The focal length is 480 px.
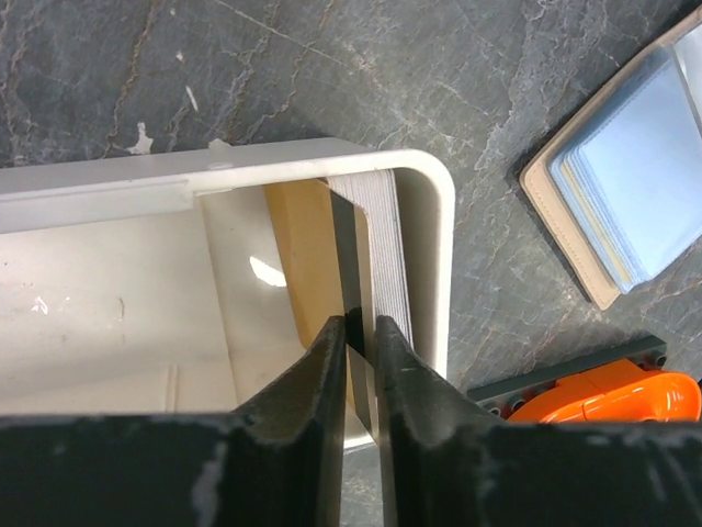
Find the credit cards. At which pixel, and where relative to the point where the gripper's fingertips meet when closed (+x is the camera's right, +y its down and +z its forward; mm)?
[385,253], offset (6, -22, -16)

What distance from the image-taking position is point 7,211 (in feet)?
0.33

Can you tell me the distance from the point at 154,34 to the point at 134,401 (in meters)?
0.13

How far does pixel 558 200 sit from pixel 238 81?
0.469 ft

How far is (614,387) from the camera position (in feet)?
0.80

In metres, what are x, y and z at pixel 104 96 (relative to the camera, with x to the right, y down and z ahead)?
(-0.078, -0.053, 0.153)

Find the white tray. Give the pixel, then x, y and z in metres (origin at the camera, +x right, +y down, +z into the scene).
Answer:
[432, 220], at (0.023, -0.012, 0.134)

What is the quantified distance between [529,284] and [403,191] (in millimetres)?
125

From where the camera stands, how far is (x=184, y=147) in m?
0.17

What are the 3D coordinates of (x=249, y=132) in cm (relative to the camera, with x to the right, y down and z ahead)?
(-3.6, -4.6, 16.9)

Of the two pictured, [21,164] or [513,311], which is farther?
[513,311]

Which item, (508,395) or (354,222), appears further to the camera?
(508,395)

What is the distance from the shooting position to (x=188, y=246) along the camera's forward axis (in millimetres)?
176

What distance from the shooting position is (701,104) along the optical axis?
0.21 meters

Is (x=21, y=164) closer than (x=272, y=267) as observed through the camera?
Yes

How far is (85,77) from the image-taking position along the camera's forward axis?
0.15 m

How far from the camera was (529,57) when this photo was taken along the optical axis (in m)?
0.19

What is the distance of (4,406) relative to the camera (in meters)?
0.17

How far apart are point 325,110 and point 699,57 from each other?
0.538ft
